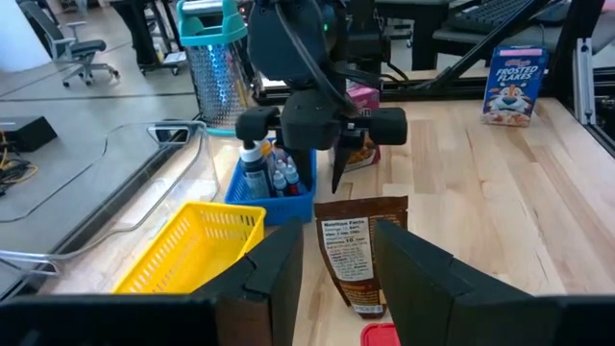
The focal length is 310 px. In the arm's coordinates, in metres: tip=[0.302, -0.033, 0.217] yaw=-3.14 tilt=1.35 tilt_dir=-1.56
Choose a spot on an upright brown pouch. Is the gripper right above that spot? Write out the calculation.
Upright brown pouch: at (356, 251)
Spot straight below the gripper: below the image
Offset right in the image ~ 0.021 m
Offset up in the image ~ 0.115 m
Image right, in the arm's axes = (cos(yaw), sin(yaw)) = (cos(-3.14), sin(-3.14)) = (-1.000, -0.002)
Image up, in the arm's axes = (-sin(yaw), cos(yaw)) = (0.002, -1.000)
Move = offset right * image right + offset up * image up = 0.021 * (-1.000, -0.002) + 0.115 * (0.002, -1.000) = (-0.021, -0.115) m
Goal = tip + move = (0.302, -0.033) + (-0.021, -0.115) = (0.281, -0.148) m
Length of the move = sqrt((-0.021)**2 + (-0.115)**2) = 0.117 m
Lined up (within 0.02 m)? 0.117 >= 0.02, so no
